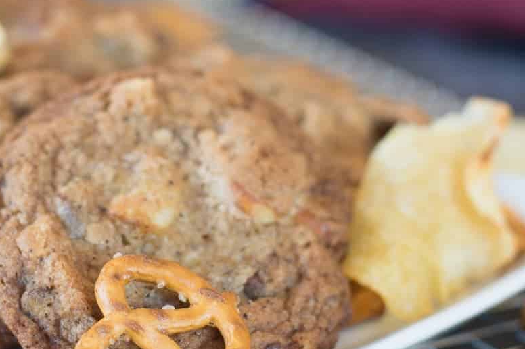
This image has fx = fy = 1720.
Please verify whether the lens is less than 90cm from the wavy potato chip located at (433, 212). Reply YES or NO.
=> YES
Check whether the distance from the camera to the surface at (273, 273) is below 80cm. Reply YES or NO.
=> YES
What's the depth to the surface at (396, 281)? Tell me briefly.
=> Somewhere near 36.4cm.
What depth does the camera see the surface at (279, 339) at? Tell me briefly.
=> Approximately 33.4cm.
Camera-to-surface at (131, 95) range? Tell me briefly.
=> 36.2cm.
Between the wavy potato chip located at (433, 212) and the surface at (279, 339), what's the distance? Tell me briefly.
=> The distance is about 6.4cm.
